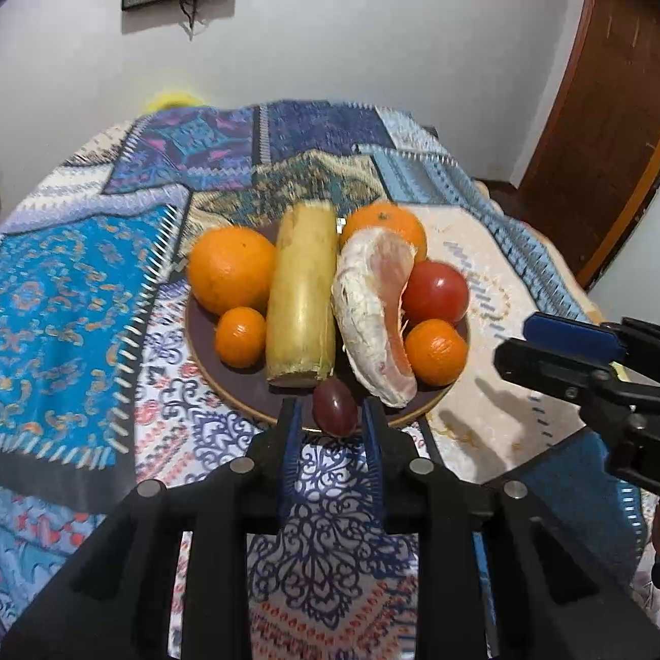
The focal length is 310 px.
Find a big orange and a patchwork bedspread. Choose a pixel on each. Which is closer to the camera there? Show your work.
Big orange: at (382, 214), depth: about 21.0 cm
Patchwork bedspread: at (77, 296), depth: about 18.6 cm
Depths: 18.6 < 21.0
Answer: patchwork bedspread
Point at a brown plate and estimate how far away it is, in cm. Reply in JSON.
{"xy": [246, 390], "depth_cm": 15.6}
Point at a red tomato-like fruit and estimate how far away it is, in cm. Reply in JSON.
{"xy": [435, 292], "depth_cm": 18.5}
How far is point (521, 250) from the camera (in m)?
0.30
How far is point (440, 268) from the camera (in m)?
0.19
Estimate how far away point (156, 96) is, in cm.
76.6
